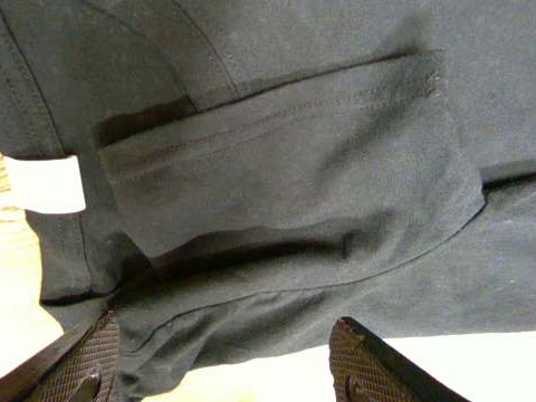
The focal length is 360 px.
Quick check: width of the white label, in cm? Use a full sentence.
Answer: To grasp the white label, the gripper must open about 3 cm.
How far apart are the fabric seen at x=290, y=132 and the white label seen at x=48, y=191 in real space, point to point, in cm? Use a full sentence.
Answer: A straight line from the fabric seen at x=290, y=132 to the white label seen at x=48, y=191 would be 12 cm long.
